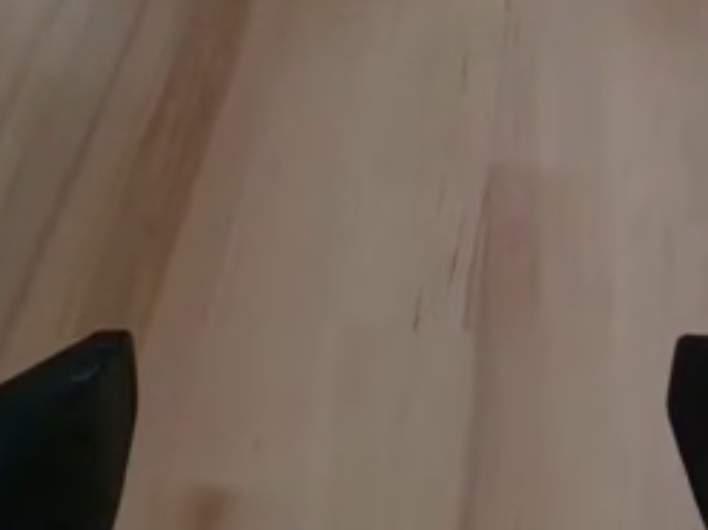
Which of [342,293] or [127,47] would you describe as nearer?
[342,293]

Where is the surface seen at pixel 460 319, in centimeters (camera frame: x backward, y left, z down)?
(-32.0, -3.6, 1.8)

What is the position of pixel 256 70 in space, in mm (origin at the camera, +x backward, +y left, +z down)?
(-386, 41, -82)

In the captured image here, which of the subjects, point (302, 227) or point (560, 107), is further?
point (560, 107)

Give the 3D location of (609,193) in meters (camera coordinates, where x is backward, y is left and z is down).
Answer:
(-0.347, -0.094, -0.027)

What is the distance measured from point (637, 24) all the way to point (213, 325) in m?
0.221

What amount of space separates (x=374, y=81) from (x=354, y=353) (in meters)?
0.124

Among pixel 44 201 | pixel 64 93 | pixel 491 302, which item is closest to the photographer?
pixel 491 302

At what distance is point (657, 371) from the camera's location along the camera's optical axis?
308 millimetres

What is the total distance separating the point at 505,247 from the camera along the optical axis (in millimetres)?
334

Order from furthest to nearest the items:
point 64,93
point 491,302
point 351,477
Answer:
point 64,93, point 491,302, point 351,477

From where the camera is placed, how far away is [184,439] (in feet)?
0.982

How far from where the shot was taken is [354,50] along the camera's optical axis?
0.390 meters

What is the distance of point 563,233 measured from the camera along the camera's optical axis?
0.338 metres

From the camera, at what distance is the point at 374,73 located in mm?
383

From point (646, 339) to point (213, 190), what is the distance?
0.539ft

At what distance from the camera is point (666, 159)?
1.161 ft

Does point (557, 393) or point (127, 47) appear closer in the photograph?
point (557, 393)

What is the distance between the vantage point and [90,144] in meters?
0.366

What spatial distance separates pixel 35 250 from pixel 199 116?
85 millimetres

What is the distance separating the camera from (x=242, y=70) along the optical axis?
1.266 ft

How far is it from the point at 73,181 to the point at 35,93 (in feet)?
0.176

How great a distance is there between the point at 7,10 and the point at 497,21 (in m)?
0.219
